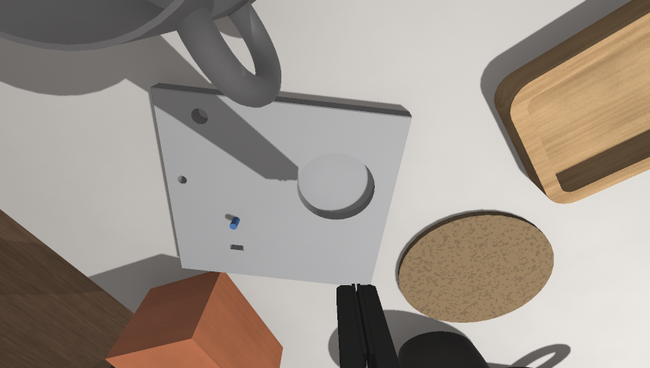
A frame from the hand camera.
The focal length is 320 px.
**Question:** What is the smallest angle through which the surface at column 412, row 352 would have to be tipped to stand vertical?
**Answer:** 14 degrees

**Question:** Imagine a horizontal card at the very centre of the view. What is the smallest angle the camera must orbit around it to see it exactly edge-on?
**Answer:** 59 degrees

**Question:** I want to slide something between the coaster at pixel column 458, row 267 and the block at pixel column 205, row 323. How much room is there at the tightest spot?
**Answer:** 110 millimetres

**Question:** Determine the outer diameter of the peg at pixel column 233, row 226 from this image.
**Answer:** 4 millimetres

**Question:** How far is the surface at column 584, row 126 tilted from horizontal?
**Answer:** 0 degrees

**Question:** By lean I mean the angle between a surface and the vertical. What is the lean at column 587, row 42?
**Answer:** 0 degrees

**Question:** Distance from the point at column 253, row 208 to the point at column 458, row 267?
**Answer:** 136 millimetres

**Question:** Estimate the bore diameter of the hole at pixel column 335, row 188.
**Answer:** 43 millimetres

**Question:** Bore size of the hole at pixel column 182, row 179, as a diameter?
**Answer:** 5 millimetres

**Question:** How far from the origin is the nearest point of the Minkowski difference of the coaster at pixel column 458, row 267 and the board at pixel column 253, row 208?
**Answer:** 18 millimetres

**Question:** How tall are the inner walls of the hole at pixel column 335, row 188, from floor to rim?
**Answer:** 7 millimetres

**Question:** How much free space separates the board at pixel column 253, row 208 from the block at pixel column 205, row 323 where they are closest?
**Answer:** 5 millimetres

